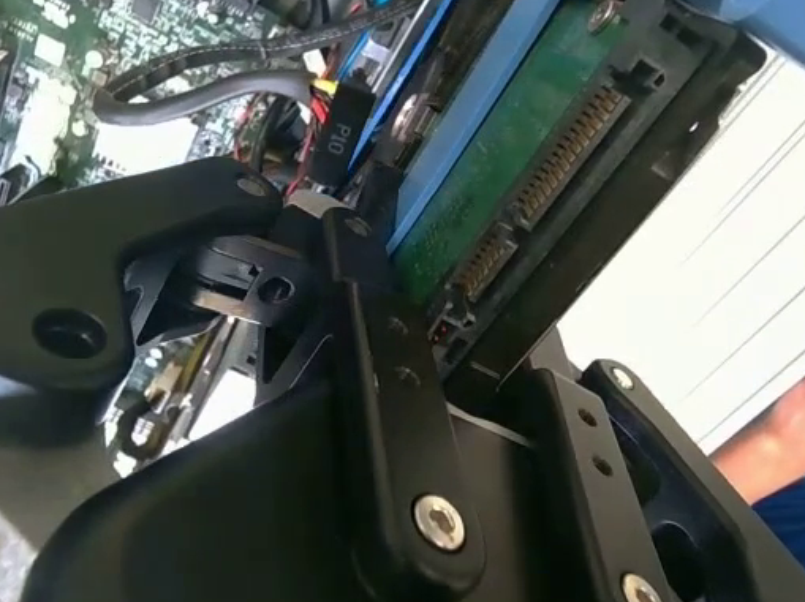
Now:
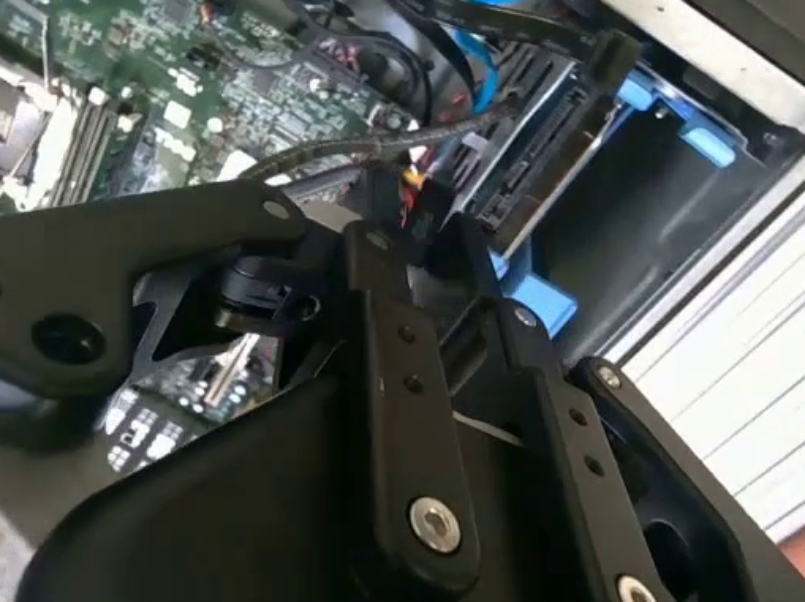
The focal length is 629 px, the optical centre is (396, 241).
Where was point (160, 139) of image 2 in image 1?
[33, 80]
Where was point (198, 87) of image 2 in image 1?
[70, 17]
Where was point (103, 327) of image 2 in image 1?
on the gripper
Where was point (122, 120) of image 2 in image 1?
out of view
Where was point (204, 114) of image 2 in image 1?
[81, 48]
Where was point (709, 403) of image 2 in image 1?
[638, 327]
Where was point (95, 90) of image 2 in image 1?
out of view
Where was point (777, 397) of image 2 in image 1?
[702, 315]
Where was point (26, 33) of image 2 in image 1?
out of view
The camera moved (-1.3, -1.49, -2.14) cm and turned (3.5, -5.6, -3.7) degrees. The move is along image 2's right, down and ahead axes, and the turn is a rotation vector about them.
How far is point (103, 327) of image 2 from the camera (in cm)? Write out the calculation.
Match in image 1: it moves with the camera, so can't triangulate
Depth by eye ≈ 7.4 cm
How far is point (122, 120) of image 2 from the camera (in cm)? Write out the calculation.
Match in image 1: out of view, so can't triangulate
Depth by eye ≈ 34.5 cm
